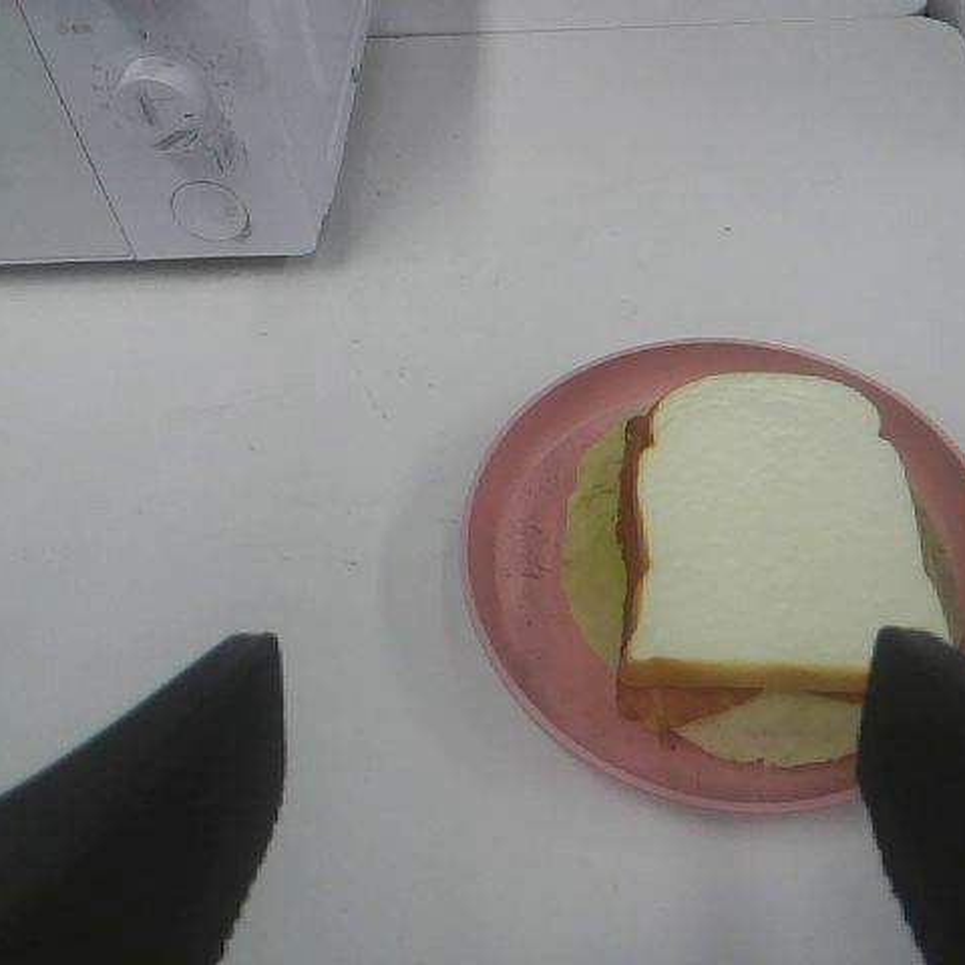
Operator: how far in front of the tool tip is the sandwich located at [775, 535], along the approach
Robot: ~0.223 meters
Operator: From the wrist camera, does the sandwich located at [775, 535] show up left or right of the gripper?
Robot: right
